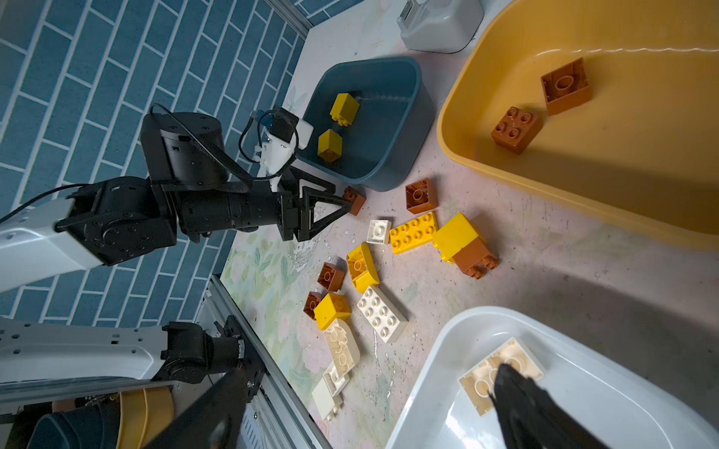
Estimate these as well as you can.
Where does the brown lego located at 565,83 sit, left or right, with respect to the gripper?
Answer:
Right.
What distance lies between the yellow brick located at 345,106 and the tips of the gripper?
Answer:
44.4 centimeters.
What's the distance from the claw tips to the yellow lego located at 413,234?
Answer:
23.5 centimeters.
For alignment with the brown lego located at 565,83, how much vertical motion in the tool frame does the gripper need?
Answer:
10.0 centimeters up.
